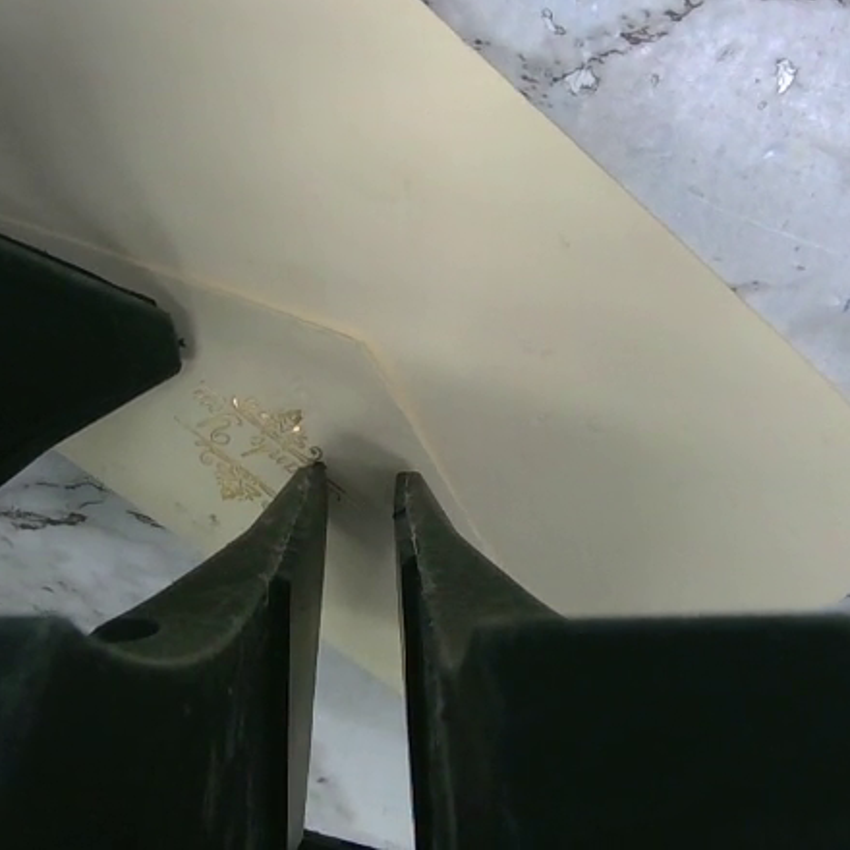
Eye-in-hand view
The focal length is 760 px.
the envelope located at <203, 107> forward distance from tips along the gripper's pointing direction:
0.040 metres
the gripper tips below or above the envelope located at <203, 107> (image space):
below
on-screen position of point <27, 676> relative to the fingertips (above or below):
below
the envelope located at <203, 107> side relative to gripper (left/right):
left
